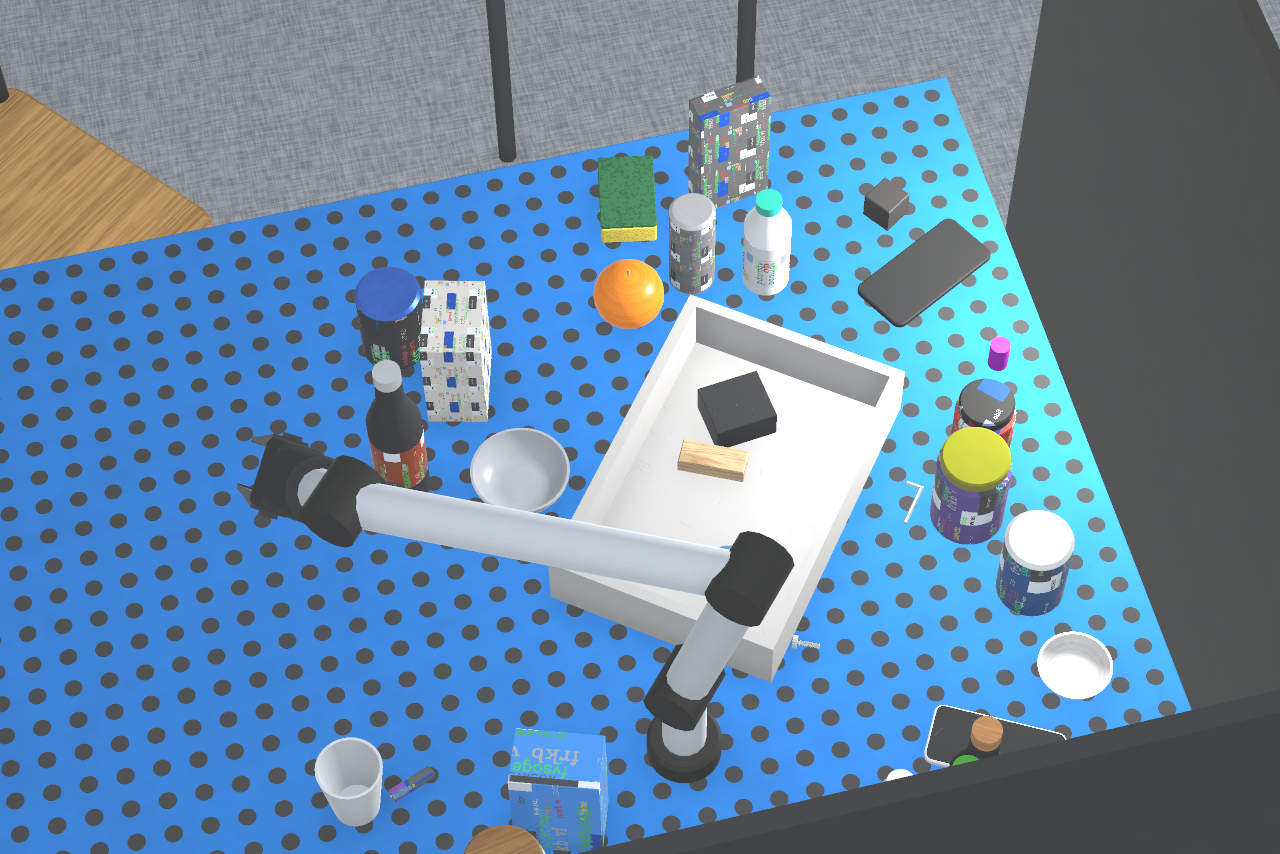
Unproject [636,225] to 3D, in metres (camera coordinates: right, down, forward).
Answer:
(-0.004, -0.235, 3.394)

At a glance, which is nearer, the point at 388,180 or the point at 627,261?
the point at 627,261

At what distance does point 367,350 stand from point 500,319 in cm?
16.2

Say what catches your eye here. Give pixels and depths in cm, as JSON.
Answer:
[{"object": "cube", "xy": [886, 204], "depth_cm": 340.1}, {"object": "box", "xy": [737, 410], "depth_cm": 324.8}]

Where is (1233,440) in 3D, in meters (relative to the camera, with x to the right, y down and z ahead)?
(0.639, 0.015, 3.134)

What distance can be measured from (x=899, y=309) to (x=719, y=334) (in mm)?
217

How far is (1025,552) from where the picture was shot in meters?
3.069

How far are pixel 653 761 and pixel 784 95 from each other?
1.892m

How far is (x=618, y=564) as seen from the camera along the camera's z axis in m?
2.700

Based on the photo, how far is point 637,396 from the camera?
10.561 feet

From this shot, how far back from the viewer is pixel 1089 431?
3.687 metres

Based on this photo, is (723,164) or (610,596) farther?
(723,164)

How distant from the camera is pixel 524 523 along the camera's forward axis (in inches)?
107.30

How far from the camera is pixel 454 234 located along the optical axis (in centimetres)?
343.1

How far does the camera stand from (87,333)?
336.2cm

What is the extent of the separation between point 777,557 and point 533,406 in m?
0.689

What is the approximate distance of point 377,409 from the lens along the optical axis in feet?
10.159

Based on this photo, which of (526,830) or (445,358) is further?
(445,358)
